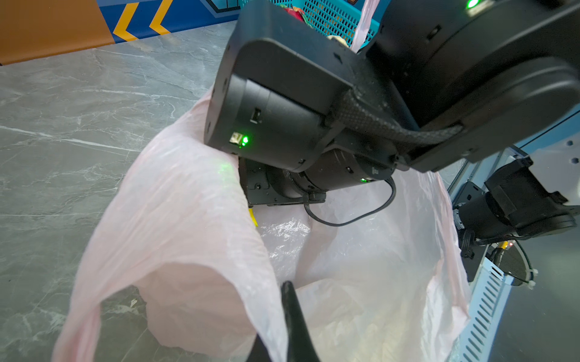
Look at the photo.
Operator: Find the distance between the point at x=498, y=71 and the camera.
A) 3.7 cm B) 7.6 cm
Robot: B) 7.6 cm
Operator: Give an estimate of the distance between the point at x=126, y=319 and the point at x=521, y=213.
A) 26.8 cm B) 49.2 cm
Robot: B) 49.2 cm
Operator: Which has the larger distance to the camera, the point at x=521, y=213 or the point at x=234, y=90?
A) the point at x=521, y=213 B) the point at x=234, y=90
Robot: A) the point at x=521, y=213
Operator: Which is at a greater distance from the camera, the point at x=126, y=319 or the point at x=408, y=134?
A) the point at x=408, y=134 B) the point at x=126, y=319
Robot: B) the point at x=126, y=319
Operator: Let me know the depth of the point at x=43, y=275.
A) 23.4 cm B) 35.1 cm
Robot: A) 23.4 cm
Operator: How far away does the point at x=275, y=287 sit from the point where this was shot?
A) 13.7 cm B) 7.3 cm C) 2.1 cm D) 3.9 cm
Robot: B) 7.3 cm
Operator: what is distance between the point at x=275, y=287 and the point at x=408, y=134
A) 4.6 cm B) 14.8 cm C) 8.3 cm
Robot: C) 8.3 cm
